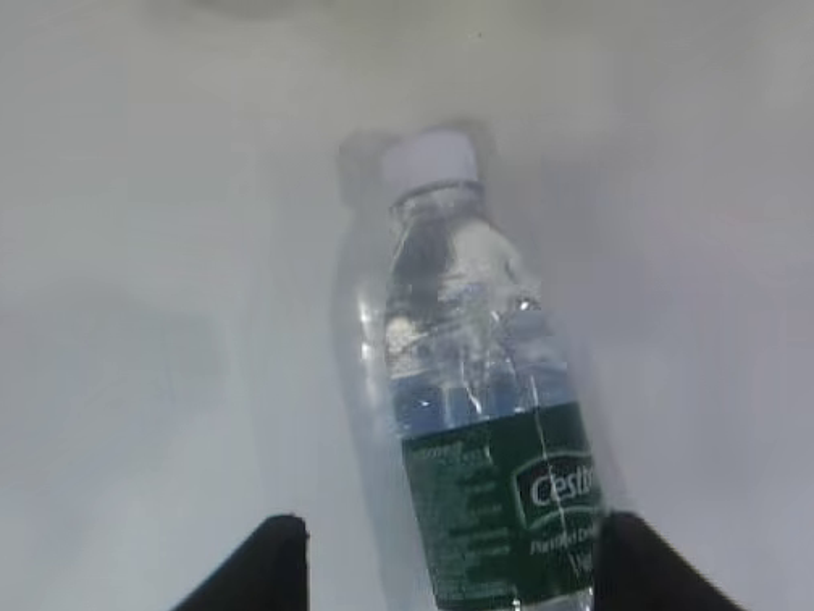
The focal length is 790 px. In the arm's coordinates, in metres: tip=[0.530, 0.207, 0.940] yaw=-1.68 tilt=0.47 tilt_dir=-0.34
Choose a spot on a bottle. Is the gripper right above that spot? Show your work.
Bottle: pixel (488, 484)
Spot straight below the gripper: (389, 492)
Gap right in the picture ≈ 0.025 m
Gap up in the picture ≈ 0.007 m
Picture right, in the arm's axes = (cos(yaw), sin(yaw)) = (cos(-1.68), sin(-1.68)) = (-0.109, -0.994)
Picture up, in the arm's axes = (-sin(yaw), cos(yaw)) = (0.994, -0.109)
Move = gap right × picture right + gap up × picture up = 0.025 × (-0.109, -0.994) + 0.007 × (0.994, -0.109) = (0.004, -0.026) m
Target = tip + move = (0.530, 0.207) + (0.004, -0.026) = (0.534, 0.181) m
Length of the move = √(0.004² + (-0.026)²) = 0.026 m
Lined up (within 0.02 m)? 0.026 ≥ 0.02, so no
